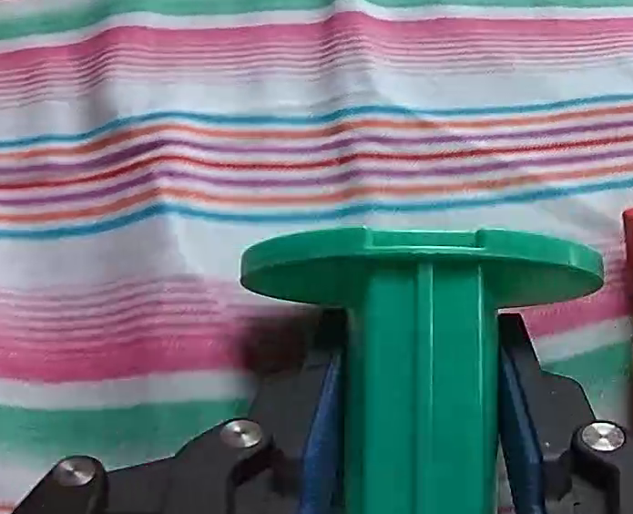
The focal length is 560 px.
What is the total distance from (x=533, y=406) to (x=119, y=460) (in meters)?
0.092

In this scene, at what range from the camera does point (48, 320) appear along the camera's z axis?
0.435ft

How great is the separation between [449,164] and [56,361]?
0.117 m

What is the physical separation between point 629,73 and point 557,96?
0.034m

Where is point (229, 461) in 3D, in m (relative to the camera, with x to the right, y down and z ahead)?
(-0.013, 0.030, 0.077)

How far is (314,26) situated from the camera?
170mm

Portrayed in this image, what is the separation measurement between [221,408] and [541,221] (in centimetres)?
9.6

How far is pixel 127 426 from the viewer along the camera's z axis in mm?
123

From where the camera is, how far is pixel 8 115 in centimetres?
15.7

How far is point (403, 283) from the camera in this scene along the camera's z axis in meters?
0.095

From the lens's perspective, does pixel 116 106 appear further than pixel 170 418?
Yes

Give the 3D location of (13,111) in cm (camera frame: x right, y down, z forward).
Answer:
(-10.0, -4.2, 15.8)

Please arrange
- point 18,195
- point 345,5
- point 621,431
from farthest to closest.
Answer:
point 345,5, point 18,195, point 621,431

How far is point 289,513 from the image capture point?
72 mm

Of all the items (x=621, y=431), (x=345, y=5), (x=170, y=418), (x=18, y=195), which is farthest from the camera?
(x=345, y=5)

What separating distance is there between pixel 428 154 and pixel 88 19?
0.417ft

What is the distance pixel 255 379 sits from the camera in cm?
12.7

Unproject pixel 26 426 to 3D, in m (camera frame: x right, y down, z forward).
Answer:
(-0.072, 0.043, 0.121)

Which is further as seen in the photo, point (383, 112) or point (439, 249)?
point (383, 112)

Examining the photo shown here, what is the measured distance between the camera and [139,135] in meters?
0.154

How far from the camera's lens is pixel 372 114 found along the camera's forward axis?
15.6cm

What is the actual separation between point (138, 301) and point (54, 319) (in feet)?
0.080

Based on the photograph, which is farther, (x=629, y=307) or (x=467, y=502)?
(x=629, y=307)
